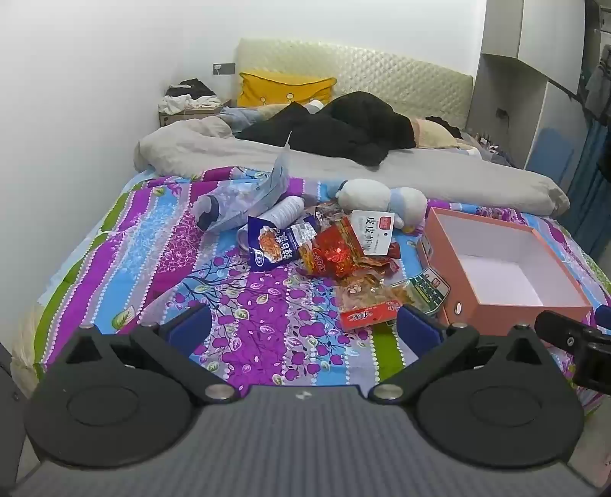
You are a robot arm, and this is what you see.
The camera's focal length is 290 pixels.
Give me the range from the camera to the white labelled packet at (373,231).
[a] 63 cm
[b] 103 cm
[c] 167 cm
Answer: a
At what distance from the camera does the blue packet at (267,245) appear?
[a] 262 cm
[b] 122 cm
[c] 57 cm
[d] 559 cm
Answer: c
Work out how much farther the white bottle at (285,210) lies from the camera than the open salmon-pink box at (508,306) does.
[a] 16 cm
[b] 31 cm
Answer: b
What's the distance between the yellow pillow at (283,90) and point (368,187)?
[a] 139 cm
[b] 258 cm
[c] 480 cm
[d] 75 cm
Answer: a
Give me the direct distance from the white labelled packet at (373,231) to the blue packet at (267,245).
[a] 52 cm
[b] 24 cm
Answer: b
